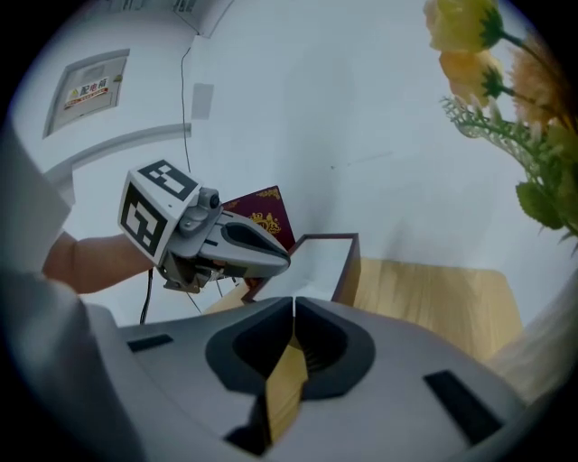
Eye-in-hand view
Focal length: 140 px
[request] Is pixel (180,146) at a shallower depth than pixel (285,114)? True or false?
[reply] False.
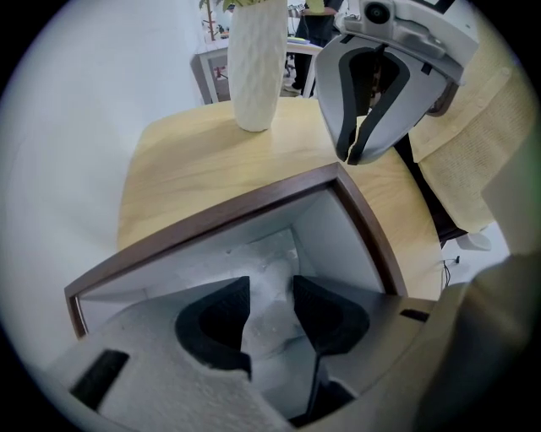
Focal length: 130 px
[request] Is pixel (289,119) at a shallower depth than pixel (250,118)? True or false?
[reply] False.
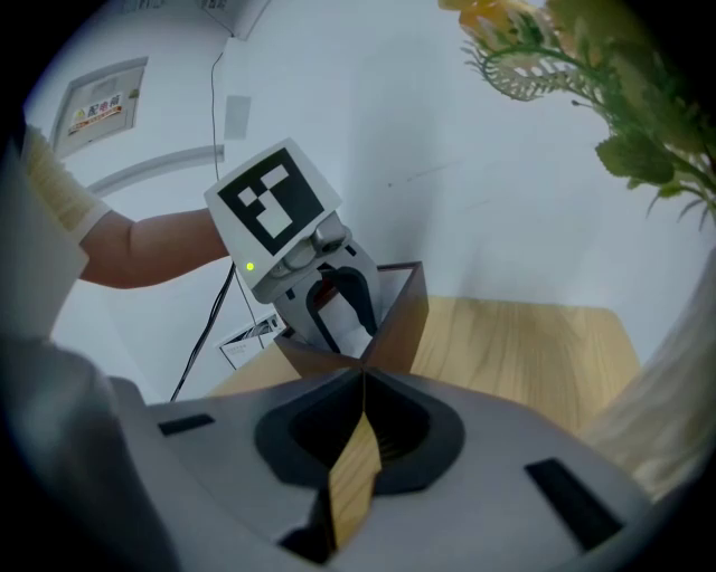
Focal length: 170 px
[request] Is pixel (429,286) at a shallower depth than pixel (432,375)? True or false?
[reply] False.
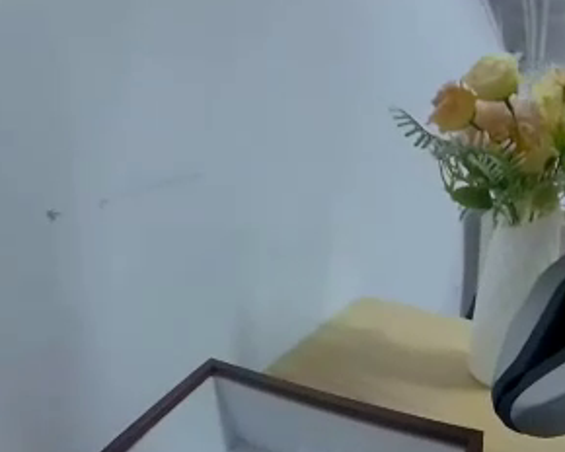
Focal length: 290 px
[request] Is pixel (94,250) at a shallower depth than pixel (447,69)? True or false?
[reply] True.
